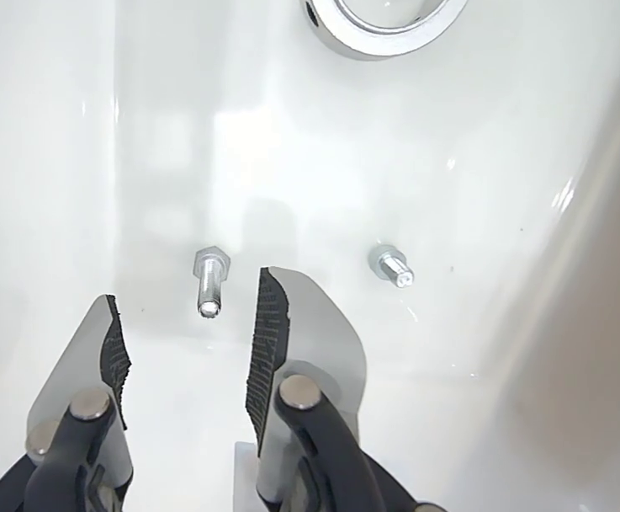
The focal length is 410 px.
Measured in 3D, the distance from point 288,436 to point 307,9 is 13 cm.
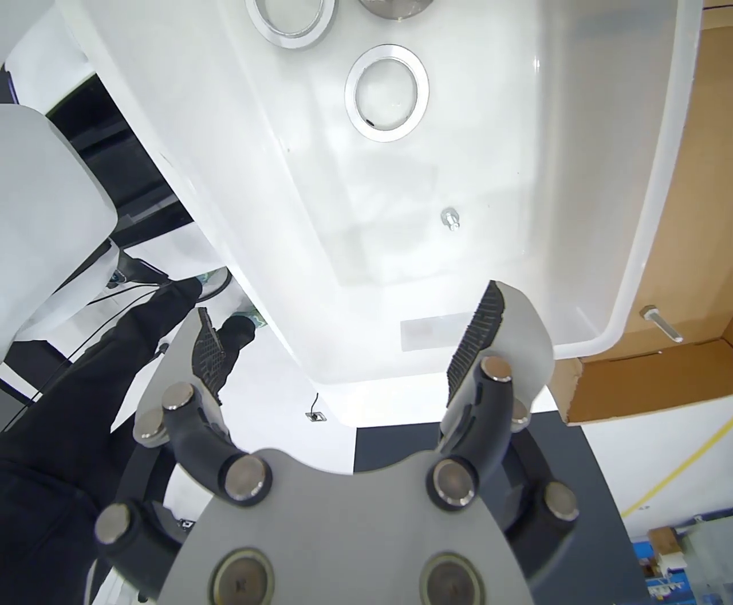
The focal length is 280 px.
Measured in 3D, the distance from the small bolt near 452,219 to point 351,185 is 8 cm.
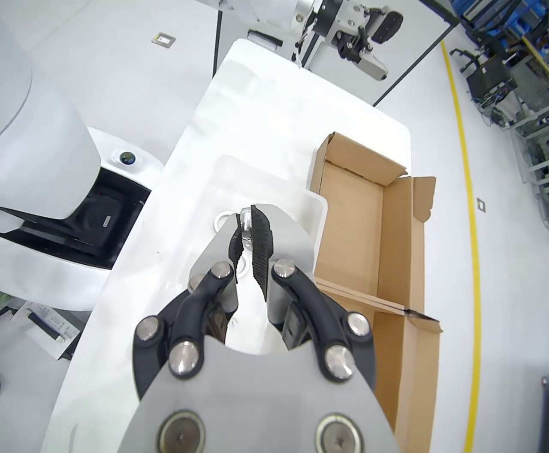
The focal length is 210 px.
Measured in 3D, the distance from point 128,328 to point 226,113 is 44 cm.
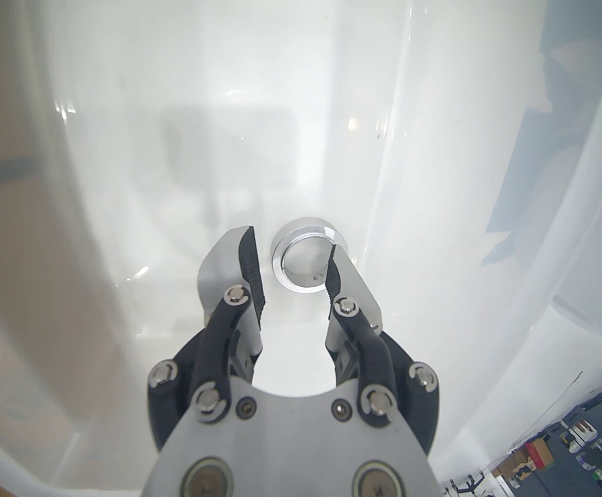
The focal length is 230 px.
Measured in 3D, the distance from point 302,276 to point 73,364 is 14 cm.
